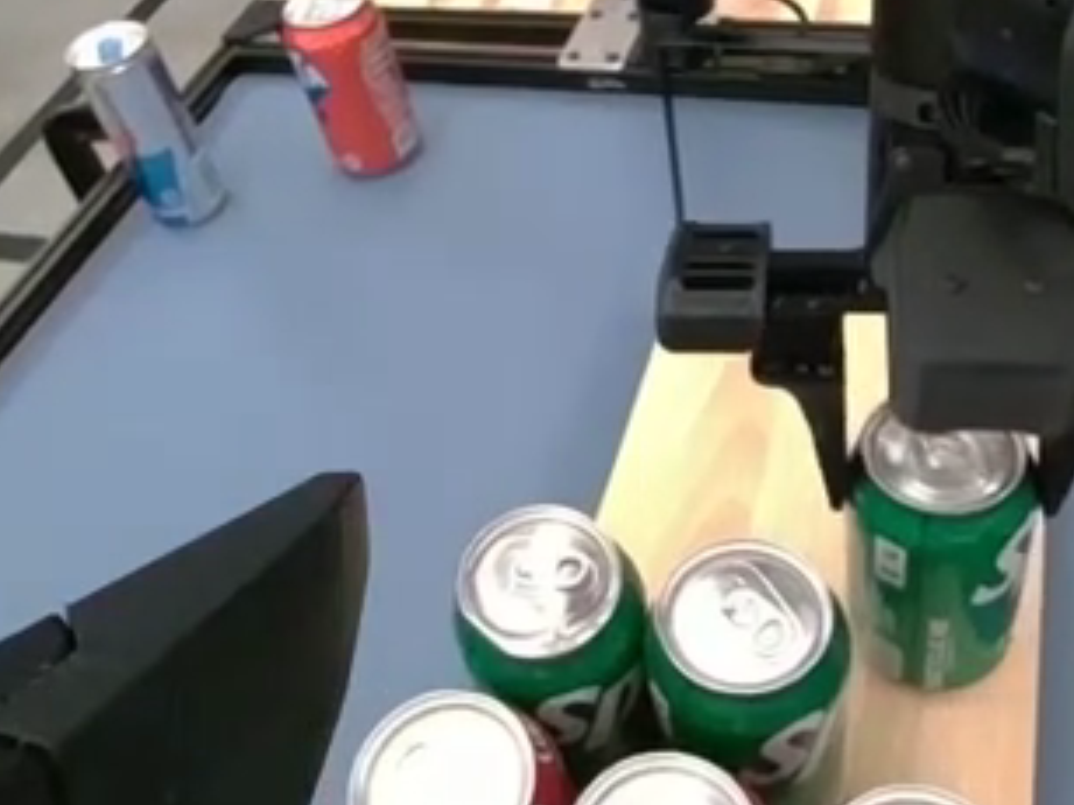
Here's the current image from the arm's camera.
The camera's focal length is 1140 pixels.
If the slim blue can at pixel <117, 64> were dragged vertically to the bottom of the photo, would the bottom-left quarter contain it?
yes
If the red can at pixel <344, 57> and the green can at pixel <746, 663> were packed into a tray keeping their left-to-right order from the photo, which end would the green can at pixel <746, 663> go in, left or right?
right
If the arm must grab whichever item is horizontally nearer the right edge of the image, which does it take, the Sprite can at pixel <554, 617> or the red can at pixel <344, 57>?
the Sprite can
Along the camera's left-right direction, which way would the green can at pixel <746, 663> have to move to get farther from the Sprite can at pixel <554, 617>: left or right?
right
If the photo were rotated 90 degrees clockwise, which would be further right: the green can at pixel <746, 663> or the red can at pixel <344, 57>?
the red can
